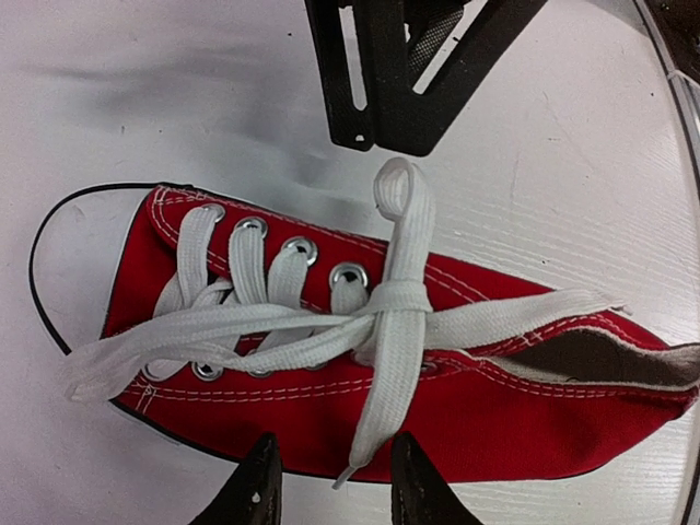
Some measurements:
the spot at (168, 476)-the spot at (450, 146) closer to camera:
the spot at (168, 476)
deeper object, the spot at (176, 216) vs the spot at (242, 124):
the spot at (242, 124)
3D distance between the spot at (168, 476) and the spot at (618, 463):
21 cm
